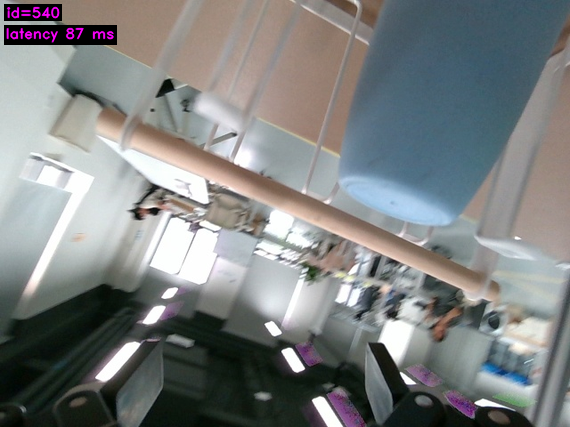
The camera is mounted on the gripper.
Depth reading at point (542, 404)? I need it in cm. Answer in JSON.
{"answer_cm": 67.1}
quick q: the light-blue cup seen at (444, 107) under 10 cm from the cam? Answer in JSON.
{"answer": false}
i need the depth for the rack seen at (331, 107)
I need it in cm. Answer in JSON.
{"answer_cm": 24.1}
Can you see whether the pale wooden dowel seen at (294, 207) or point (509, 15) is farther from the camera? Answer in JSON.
{"answer": "pale wooden dowel seen at (294, 207)"}
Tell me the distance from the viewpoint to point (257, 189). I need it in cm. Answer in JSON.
{"answer_cm": 18.3}
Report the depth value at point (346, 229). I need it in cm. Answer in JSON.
{"answer_cm": 19.6}
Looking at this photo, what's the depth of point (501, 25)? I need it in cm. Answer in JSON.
{"answer_cm": 13.4}
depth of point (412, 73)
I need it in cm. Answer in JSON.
{"answer_cm": 14.1}
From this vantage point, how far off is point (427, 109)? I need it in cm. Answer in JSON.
{"answer_cm": 13.7}
